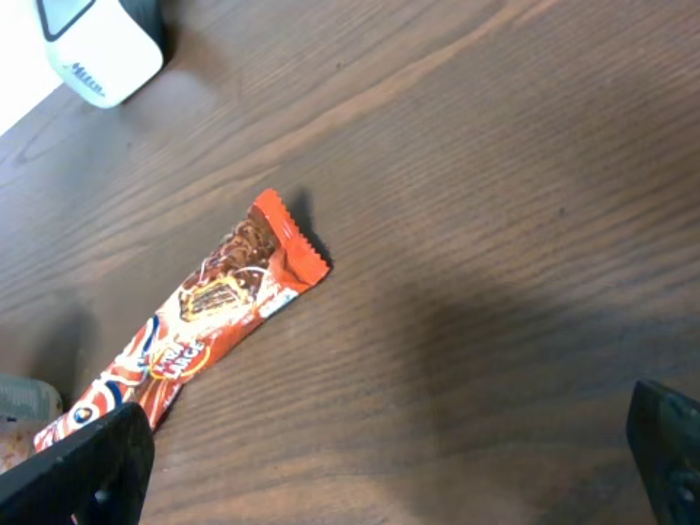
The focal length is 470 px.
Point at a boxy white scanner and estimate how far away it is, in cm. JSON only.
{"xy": [105, 34], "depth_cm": 37.8}
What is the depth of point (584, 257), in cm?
15.3
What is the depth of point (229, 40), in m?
0.359
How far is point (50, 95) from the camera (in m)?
0.555
